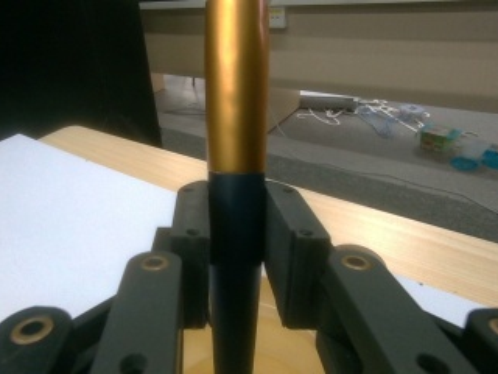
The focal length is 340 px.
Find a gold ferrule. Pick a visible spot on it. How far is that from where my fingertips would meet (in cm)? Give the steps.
Where the fingertips would meet: at (229, 213), depth: about 11.2 cm
Gold ferrule: at (237, 17), depth: about 8.3 cm
Forward = object depth - fingertip depth = 8.3 - 11.2 = -2.9 cm
Right of the fingertips: about 0.0 cm
Down from the fingertips: about -5.0 cm
Distance = sqrt(forward^2 + right^2 + down^2) = sqrt((-2.9)^2 + 0.0^2 + (-5.0)^2) = 5.8 cm
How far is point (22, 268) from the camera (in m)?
0.301
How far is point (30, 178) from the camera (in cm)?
43.9
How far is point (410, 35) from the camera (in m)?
1.289
